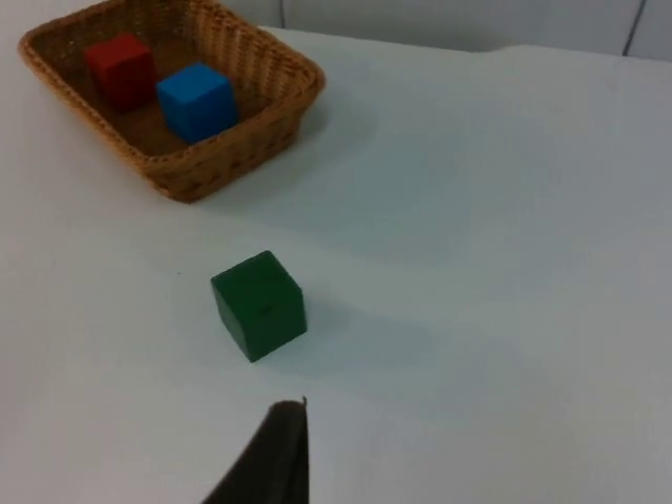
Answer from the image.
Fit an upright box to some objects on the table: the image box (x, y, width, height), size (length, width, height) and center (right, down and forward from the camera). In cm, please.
green cube: [211, 251, 96, 111]; [5.2, 4.9, 5.1]; [-5.5, 4.3, 45.8] cm

